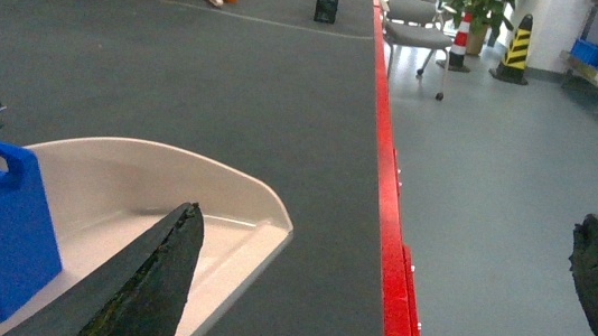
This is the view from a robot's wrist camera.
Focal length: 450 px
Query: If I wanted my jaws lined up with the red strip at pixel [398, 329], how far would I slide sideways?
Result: right by 45 millimetres
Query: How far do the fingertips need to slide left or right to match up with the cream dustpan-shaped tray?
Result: left by 182 millimetres
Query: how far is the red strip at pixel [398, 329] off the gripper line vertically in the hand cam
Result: down by 359 millimetres
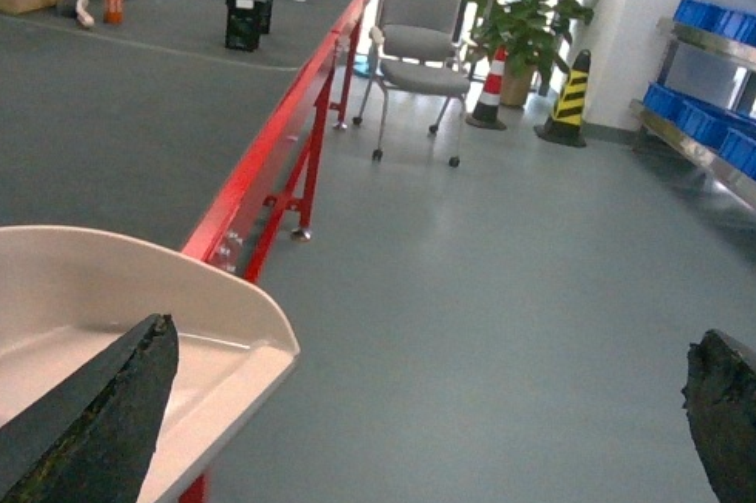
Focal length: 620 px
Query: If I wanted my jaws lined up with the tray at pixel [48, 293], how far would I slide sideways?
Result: left by 186 millimetres
